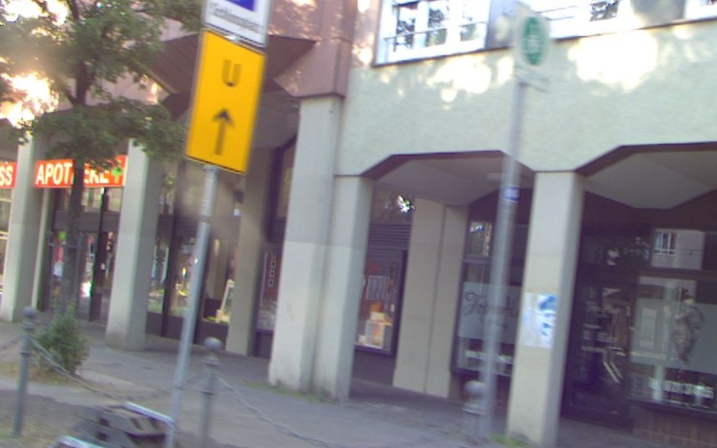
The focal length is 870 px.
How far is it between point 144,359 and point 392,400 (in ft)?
15.4

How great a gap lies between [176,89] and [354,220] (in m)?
4.97

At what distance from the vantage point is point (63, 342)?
1103cm

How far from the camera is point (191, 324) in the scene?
777 inches

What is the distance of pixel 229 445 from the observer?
782 centimetres

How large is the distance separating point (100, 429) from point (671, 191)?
25.1 ft

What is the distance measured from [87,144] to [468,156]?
4771 mm

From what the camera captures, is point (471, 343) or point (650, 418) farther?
point (471, 343)

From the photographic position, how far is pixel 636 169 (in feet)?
33.4

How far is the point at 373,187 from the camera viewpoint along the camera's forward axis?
1271cm

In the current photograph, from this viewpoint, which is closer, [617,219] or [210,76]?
[210,76]

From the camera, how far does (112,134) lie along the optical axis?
11.0 meters

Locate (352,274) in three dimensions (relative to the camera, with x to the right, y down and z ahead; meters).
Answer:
(-0.08, 0.69, 12.43)

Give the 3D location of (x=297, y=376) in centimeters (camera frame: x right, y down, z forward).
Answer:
(-88, 213, 1258)

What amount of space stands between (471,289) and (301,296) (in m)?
2.90

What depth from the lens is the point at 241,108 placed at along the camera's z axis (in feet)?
21.8

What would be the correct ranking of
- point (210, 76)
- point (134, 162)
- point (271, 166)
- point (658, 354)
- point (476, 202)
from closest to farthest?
point (210, 76), point (658, 354), point (476, 202), point (134, 162), point (271, 166)

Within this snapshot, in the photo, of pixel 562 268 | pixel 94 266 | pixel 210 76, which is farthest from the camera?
pixel 94 266

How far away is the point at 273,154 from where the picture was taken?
18.3 m

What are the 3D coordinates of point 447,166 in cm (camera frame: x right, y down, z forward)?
(126, -78, 1239)

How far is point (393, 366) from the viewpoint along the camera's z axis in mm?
15240

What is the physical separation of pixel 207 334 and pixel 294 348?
23.2ft

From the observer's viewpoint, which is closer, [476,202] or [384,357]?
[476,202]
